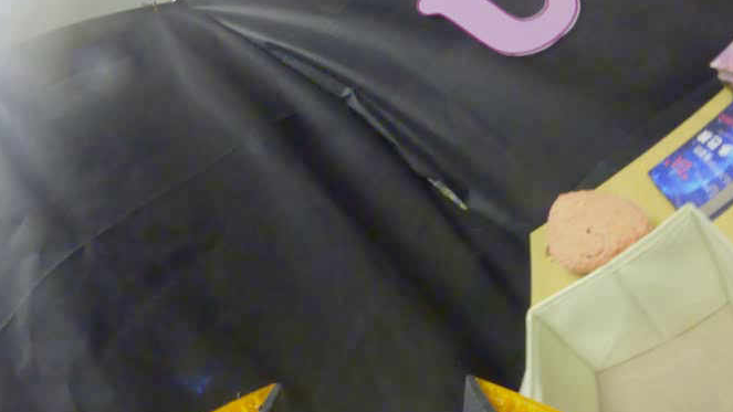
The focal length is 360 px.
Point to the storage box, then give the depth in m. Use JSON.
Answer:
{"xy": [669, 356], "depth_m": 0.252}

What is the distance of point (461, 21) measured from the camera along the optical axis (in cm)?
71.3

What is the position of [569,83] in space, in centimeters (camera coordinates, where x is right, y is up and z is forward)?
(45.4, 33.6, 69.3)

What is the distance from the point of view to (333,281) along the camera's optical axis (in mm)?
655

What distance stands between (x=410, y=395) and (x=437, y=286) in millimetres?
269

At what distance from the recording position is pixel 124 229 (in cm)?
54.6

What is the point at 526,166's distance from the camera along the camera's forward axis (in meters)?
0.823

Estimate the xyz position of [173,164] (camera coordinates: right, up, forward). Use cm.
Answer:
(-38.0, 10.5, 64.4)

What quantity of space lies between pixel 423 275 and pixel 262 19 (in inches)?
34.87

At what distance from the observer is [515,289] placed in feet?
2.661

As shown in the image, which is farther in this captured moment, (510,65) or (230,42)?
(230,42)

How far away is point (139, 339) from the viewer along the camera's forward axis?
0.473m

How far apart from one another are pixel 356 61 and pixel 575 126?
1.823ft

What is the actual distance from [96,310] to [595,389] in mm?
735

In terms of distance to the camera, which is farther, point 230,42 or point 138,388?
point 230,42

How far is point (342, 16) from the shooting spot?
79.9cm

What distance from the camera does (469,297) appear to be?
750 mm

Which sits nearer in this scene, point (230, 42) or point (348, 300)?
point (348, 300)
